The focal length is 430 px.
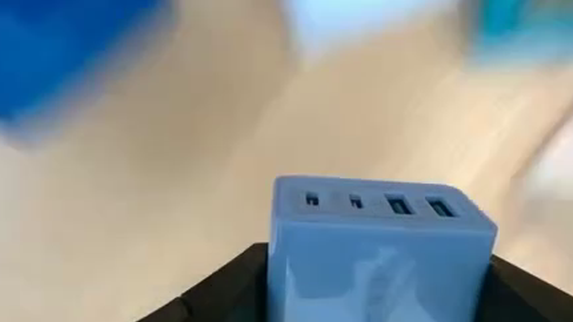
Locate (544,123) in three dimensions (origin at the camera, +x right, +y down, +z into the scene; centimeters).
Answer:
(12.1, -1.8, 19.4)

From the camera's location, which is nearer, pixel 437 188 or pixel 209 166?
pixel 437 188

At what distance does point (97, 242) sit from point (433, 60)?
0.14 metres

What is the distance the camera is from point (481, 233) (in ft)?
0.26

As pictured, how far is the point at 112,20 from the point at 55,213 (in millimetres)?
66

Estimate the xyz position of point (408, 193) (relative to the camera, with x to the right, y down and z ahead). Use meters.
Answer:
(0.027, 0.007, 0.092)

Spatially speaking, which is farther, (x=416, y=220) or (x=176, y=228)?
(x=176, y=228)

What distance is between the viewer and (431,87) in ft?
0.57

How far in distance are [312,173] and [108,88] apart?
7.7cm

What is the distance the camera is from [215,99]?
0.15 metres

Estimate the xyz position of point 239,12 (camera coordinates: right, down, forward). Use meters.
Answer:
(-0.015, -0.049, 0.146)

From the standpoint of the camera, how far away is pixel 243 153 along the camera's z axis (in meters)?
0.16

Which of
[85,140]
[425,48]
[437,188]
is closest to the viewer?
[437,188]

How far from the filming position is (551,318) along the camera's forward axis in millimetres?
63

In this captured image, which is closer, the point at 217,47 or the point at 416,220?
the point at 416,220

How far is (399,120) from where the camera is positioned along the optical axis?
0.17 meters

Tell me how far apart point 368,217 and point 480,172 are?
13.4cm

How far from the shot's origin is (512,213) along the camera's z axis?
0.20 metres

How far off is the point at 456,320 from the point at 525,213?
0.496ft

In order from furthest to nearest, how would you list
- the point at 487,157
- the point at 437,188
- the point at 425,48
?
1. the point at 487,157
2. the point at 425,48
3. the point at 437,188

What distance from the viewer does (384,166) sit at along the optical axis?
0.18m

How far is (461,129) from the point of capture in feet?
0.60

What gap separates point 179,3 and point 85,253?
0.09 meters
